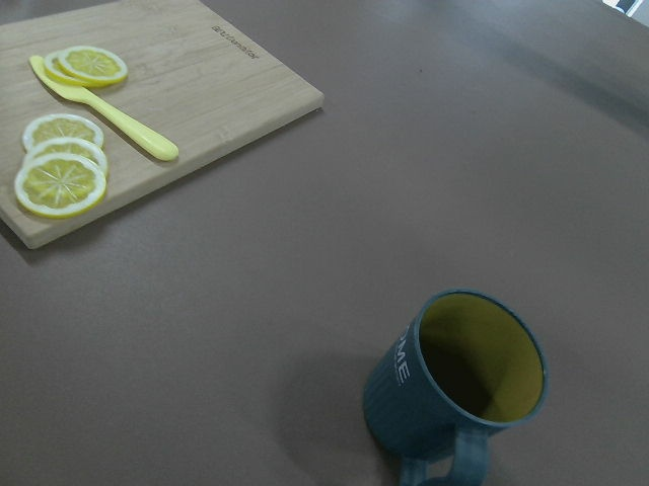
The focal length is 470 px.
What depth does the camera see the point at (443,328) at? Depth: 31.7 cm.
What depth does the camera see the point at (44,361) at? Depth: 28.7 cm.
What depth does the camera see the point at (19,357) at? Depth: 28.5 cm.
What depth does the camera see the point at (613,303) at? Depth: 45.9 cm.
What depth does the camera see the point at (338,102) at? Depth: 54.0 cm.
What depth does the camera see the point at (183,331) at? Depth: 32.3 cm.
